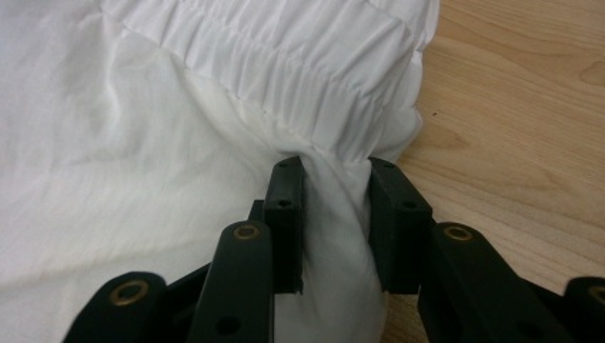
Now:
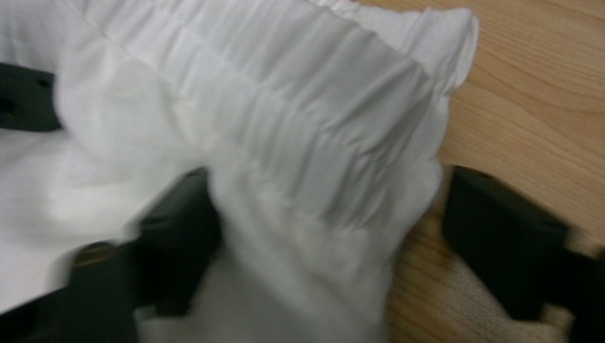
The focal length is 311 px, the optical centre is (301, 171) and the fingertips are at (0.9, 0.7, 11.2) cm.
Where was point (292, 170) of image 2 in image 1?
[308, 116]
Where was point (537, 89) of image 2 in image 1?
[513, 40]
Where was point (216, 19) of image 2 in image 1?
out of view
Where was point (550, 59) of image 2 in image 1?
[522, 15]
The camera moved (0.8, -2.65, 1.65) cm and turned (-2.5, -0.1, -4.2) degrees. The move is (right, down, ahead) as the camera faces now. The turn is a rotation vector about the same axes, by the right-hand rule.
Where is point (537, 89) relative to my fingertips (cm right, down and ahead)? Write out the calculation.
Match in image 1: (513, 40)
Lens distortion: small
Without the rotation = (513, 40) rotated by (2.5, 0.1, 4.2) degrees = (527, 40)
Disparity in y = 40 - 89 = -49 px
Pixels from centre = 40 - 171 = -131 px
Depth = (focal length * move down - pixels from centre * move ahead) / disparity = (311 * (-2.65) - (-131) * 1.65) / (-49) = (-824.15 - (-216.15)) / (-49) = -608 / (-49) = 12.4 cm
Right of the camera = (x - centre x) * depth / focal length = (537 - 301) * 12.4 / 311 = 9.4 cm
Down from the camera = (y - centre y) * depth / focal length = (89 - 171) * 12.4 / 311 = -3.3 cm
From the fingertips = (right, down, depth) - fingertips = (9.4, -3.3, 12.4) - (0.9, 0.7, 11.2) = (8.5, -4.0, 1.2) cm
If I closed now, would that point be between the fingertips? no
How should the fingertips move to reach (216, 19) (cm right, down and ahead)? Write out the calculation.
Match in image 1: out of view, so can't triangulate
Depth by eye ~ 11.0 cm
Right of the camera = (x - centre x) * depth / focal length = (216 - 301) * 11.0 / 311 = -3.0 cm
Down from the camera = (y - centre y) * depth / focal length = (19 - 171) * 11.0 / 311 = -5.4 cm
From the fingertips = (right, down, depth) - fingertips = (-3.0, -5.4, 11.0) - (0.9, 0.7, 11.2) = (-3.9, -6.1, -0.2) cm
If I closed now, would that point be between the fingertips? no
